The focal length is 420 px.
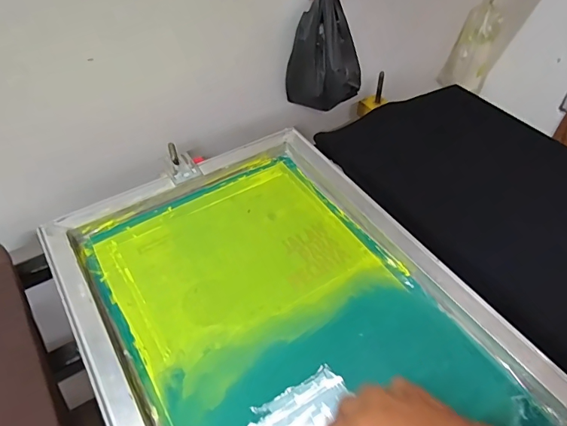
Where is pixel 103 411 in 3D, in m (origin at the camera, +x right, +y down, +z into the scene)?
(-0.199, 0.220, 0.483)

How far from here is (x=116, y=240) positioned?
0.683 metres

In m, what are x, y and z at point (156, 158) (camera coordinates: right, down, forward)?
(-0.261, -0.113, 0.889)

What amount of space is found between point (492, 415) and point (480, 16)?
1004mm

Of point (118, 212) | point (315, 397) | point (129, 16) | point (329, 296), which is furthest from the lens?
point (129, 16)

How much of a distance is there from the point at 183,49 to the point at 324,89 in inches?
11.20

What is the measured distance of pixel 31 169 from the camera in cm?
80.9

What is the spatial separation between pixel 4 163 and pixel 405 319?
2.431ft

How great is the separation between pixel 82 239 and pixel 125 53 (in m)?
0.358

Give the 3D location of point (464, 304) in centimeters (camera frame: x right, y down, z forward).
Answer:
(24.5, 12.4, 56.3)

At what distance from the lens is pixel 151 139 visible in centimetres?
87.6

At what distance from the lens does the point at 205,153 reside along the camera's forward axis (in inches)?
36.71

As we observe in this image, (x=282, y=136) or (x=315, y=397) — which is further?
(x=282, y=136)

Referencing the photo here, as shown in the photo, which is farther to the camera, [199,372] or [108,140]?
[108,140]

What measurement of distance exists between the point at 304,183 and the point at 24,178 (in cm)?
51.8

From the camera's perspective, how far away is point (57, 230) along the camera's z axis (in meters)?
0.672

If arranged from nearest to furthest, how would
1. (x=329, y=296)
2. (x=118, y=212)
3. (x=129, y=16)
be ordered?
(x=329, y=296), (x=118, y=212), (x=129, y=16)

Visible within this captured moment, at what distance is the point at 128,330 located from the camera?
577 millimetres

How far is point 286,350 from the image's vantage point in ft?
1.840

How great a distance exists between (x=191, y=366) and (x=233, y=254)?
0.569 feet

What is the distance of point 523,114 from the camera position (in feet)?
3.761

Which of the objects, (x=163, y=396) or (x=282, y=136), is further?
(x=282, y=136)

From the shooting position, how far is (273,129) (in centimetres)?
95.9
